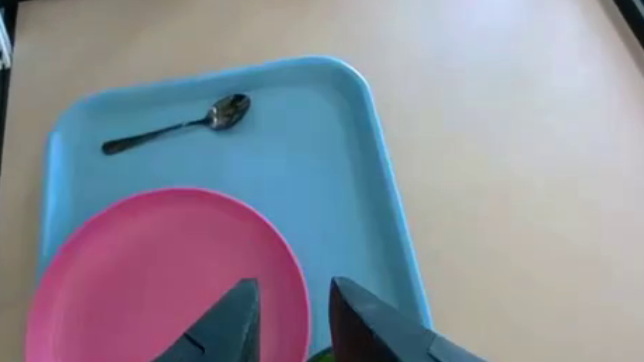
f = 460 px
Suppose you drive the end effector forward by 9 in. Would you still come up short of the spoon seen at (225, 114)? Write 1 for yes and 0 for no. 1
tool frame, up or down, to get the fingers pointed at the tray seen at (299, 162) Shift down.
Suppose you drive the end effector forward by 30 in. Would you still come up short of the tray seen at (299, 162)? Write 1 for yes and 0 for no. 0
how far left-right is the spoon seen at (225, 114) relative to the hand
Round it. It comes to 5 cm left.
